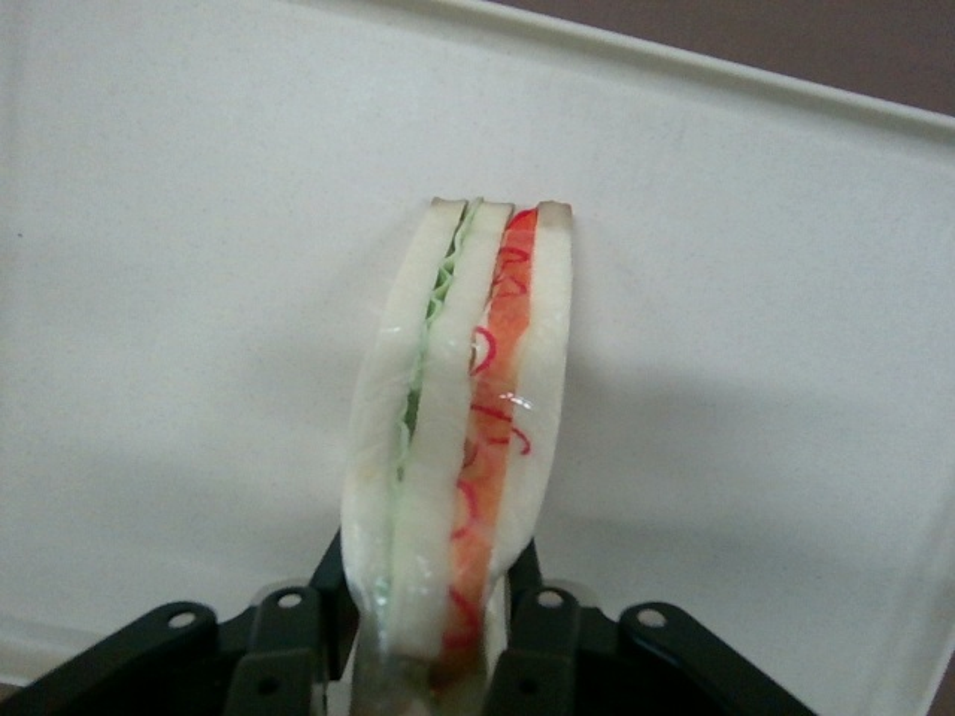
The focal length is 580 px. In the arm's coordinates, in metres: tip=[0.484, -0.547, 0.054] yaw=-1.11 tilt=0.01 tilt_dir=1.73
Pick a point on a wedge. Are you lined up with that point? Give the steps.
Wedge: pixel (455, 449)
Where the gripper would land: (438, 551)
Gap right in the picture ≈ 0.007 m
Gap up in the picture ≈ 0.039 m
Picture right, in the arm's axes = (cos(yaw), sin(yaw)) = (cos(-1.11), sin(-1.11)) = (0.445, -0.896)
Picture up, in the arm's axes = (-sin(yaw), cos(yaw)) = (0.896, 0.445)
Move = gap right × picture right + gap up × picture up = 0.007 × (0.445, -0.896) + 0.039 × (0.896, 0.445) = (0.038, 0.011) m
Goal = tip + move = (0.484, -0.547) + (0.038, 0.011) = (0.522, -0.536) m
Distance to move = √(0.038² + 0.011²) = 0.040 m
Lined up (within 0.02 m)? 0.040 ≥ 0.02, so no
